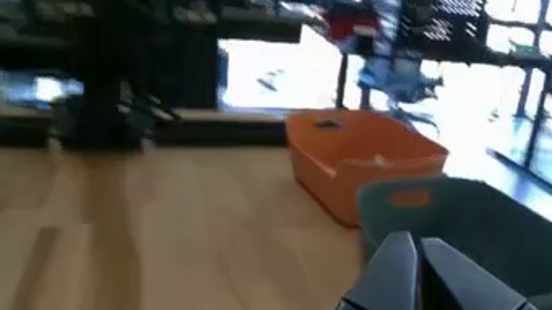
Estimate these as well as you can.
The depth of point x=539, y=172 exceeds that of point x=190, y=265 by 107.9 inches.
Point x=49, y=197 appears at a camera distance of 23.5 inches.
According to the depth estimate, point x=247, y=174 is 27.1 inches from the camera.
